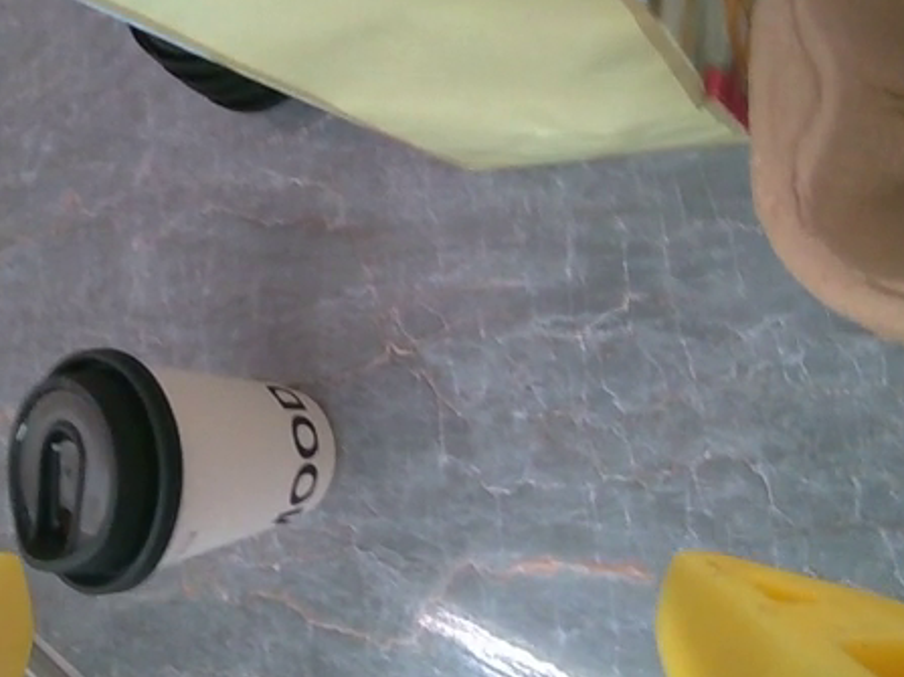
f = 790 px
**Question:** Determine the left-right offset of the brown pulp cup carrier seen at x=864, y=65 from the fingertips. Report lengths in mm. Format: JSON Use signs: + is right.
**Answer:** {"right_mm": 113}

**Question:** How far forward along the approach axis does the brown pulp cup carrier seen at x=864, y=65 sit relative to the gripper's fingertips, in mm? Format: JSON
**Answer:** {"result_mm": 106}

